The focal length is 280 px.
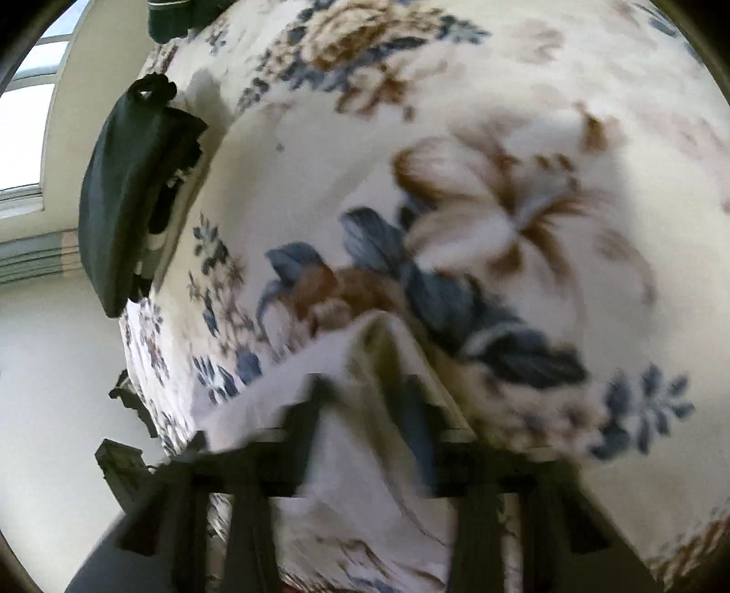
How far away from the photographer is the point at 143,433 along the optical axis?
4.047ft

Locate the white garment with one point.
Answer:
(346, 437)

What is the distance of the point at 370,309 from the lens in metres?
0.163

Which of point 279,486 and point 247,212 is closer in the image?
point 279,486

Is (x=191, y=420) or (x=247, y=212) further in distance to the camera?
(x=191, y=420)

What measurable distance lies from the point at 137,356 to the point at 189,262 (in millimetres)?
526

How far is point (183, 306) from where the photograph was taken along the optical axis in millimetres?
312

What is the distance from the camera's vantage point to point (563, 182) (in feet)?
0.315

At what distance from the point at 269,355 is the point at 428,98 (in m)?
0.215

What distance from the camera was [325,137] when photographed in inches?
6.48

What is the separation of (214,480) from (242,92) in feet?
1.038

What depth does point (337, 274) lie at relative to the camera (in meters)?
0.172

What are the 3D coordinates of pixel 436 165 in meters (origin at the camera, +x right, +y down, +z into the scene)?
(0.038, -0.075, 0.130)

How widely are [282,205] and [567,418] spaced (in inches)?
8.89

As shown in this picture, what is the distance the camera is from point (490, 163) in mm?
115

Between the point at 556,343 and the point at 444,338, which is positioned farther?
the point at 444,338

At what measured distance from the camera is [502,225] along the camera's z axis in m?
0.117

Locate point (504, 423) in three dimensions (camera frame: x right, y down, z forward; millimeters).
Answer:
(74, 61, 125)
